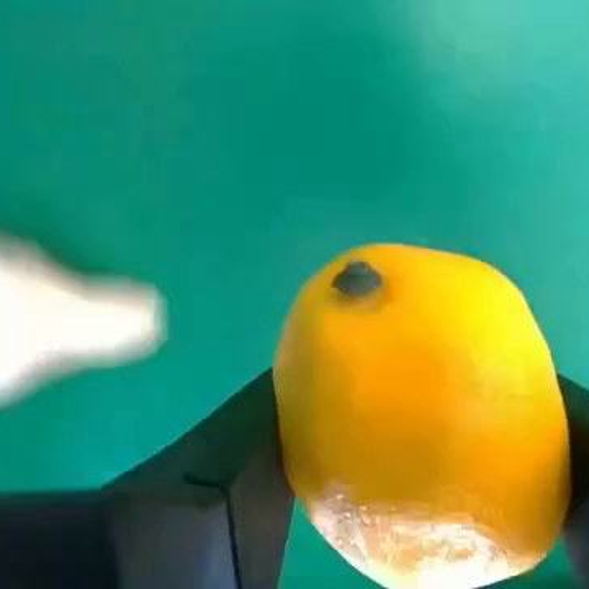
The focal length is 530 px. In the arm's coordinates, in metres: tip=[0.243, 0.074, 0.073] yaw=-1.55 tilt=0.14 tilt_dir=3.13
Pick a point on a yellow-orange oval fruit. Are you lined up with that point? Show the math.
Yellow-orange oval fruit: pixel (418, 411)
Going straight down, the gripper lands at: (427, 387)
Offset right in the picture ≈ -0.005 m
Offset up in the picture ≈ 0.021 m (measured in the arm's xy plane; from this camera angle, the point appears below the landing spot)
Picture right, in the arm's axes = (cos(yaw), sin(yaw)) = (cos(-1.55), sin(-1.55)) = (0.021, -1.000)
Picture up, in the arm's axes = (-sin(yaw), cos(yaw)) = (1.000, 0.021)
Move = offset right × picture right + offset up × picture up = -0.005 × (0.021, -1.000) + 0.021 × (1.000, 0.021) = (0.021, 0.005) m
New position = tip + move = (0.243, 0.074) + (0.021, 0.005) = (0.264, 0.079) m
Distance to move = √(0.021² + 0.005²) = 0.022 m
Lined up (within 0.02 m)? 0.022 ≥ 0.02, so no
